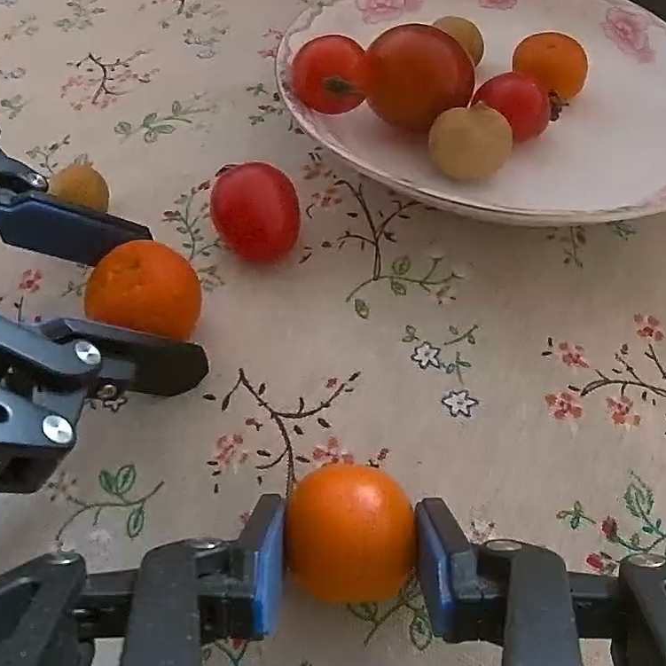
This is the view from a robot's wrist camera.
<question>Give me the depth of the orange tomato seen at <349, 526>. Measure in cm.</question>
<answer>Somewhere near 12.9 centimeters.</answer>
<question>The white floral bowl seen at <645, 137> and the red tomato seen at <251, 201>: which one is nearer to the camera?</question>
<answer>The red tomato is the nearer one.</answer>
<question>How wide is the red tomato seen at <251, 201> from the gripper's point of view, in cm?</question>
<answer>Around 2.9 centimeters, I'd say.</answer>
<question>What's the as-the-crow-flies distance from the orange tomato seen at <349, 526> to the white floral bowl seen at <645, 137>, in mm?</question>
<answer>That's roughly 206 millimeters.</answer>
